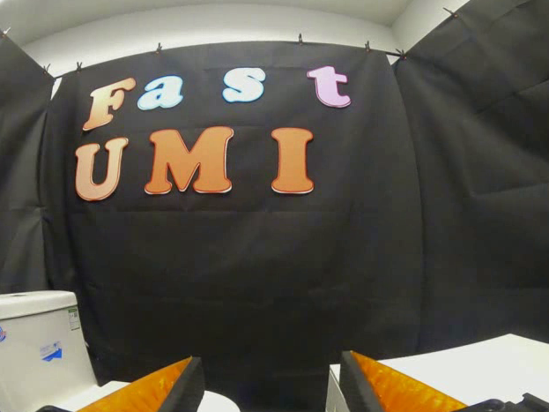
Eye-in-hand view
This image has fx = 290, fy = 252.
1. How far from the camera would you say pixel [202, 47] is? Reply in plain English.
Close to 138.8 centimetres.
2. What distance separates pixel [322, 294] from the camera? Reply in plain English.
112.4 centimetres or so.
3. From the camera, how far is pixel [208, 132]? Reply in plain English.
Depth: 125.4 centimetres.
